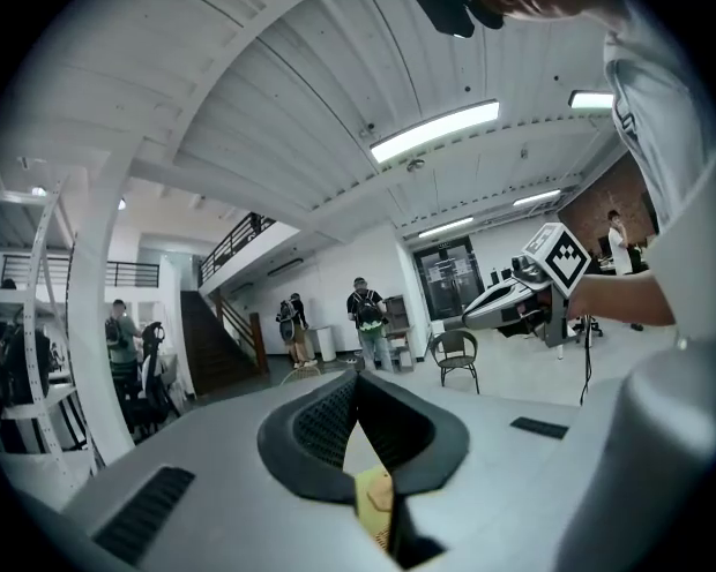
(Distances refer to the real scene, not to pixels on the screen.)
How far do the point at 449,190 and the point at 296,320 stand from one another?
389.3 centimetres

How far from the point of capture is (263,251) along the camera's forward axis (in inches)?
122.04

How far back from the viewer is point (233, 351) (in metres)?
3.336

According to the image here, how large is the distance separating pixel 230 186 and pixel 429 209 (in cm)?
348.5

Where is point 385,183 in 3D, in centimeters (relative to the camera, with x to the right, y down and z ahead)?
(36.4, -136.0, 210.5)

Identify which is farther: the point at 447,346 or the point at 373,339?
the point at 373,339

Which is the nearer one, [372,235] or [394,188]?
[394,188]

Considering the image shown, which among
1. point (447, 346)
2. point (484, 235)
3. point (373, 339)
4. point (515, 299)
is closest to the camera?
point (515, 299)

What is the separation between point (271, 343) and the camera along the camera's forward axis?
4.775m

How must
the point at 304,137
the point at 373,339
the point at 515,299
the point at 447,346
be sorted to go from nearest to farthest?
the point at 515,299 → the point at 304,137 → the point at 447,346 → the point at 373,339

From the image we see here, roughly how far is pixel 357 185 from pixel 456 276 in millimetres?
4237

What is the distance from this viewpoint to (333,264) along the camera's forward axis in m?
3.890

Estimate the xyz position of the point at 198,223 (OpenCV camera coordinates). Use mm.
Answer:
(-5575, -2199, 4579)

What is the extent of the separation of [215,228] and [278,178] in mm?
5549

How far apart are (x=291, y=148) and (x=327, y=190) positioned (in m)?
0.866

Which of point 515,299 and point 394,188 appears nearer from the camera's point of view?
point 515,299

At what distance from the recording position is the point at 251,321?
3.267m

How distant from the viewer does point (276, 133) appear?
120.6 centimetres

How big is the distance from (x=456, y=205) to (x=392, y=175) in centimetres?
222.2

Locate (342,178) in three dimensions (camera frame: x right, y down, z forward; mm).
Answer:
(-202, -1429, 2076)

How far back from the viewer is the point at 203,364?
2480 millimetres

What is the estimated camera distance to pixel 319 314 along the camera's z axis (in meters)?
4.029

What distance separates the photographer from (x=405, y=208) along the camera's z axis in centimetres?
313.7
